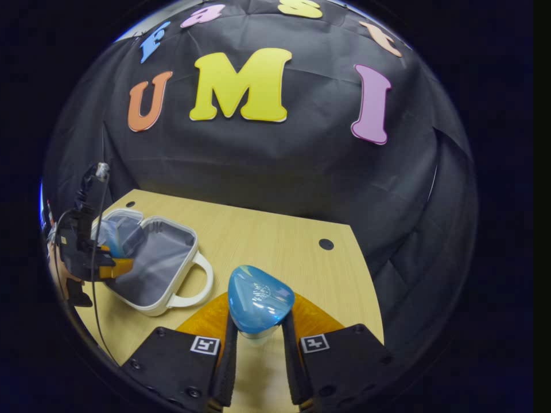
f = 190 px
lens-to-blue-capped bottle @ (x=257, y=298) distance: 3.8 in
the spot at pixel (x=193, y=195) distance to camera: 29.1 in
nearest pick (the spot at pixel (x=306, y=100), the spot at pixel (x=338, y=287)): the spot at pixel (x=338, y=287)
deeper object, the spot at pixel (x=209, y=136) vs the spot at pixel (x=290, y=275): the spot at pixel (x=209, y=136)
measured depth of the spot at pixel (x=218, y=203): 29.5 in
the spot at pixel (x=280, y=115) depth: 21.5 in
